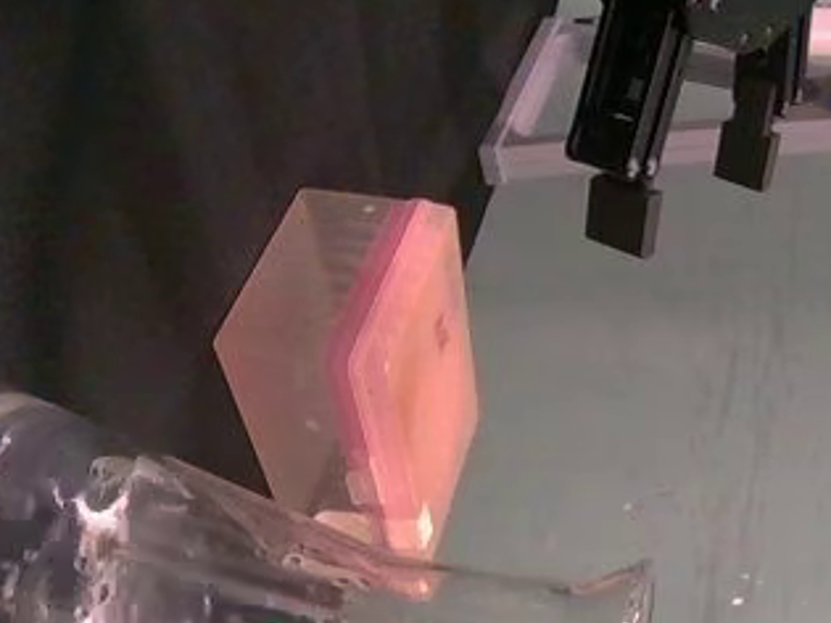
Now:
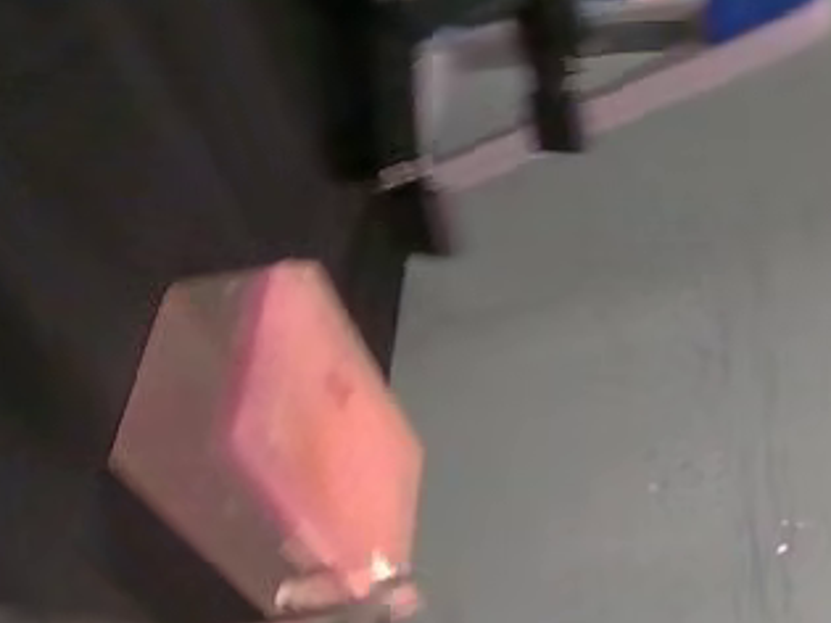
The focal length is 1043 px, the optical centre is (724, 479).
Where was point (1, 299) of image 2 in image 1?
[176, 158]
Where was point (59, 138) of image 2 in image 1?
[263, 18]
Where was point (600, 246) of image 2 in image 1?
[633, 262]
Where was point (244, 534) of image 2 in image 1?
[309, 452]
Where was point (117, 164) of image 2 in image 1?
[298, 59]
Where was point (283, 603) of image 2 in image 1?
[313, 529]
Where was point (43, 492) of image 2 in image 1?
[154, 358]
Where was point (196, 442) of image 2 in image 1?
[307, 351]
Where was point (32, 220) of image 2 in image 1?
[221, 90]
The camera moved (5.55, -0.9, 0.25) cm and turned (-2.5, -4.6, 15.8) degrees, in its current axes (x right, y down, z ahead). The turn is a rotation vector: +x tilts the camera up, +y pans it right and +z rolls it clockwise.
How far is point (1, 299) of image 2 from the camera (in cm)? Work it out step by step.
Same point in image 1: (176, 158)
Lens distortion: too large to triangulate
Estimated depth ≈ 28.9 cm
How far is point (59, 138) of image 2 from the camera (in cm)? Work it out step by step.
Same point in image 1: (263, 18)
Lens distortion: too large to triangulate
Estimated depth ≈ 32.0 cm
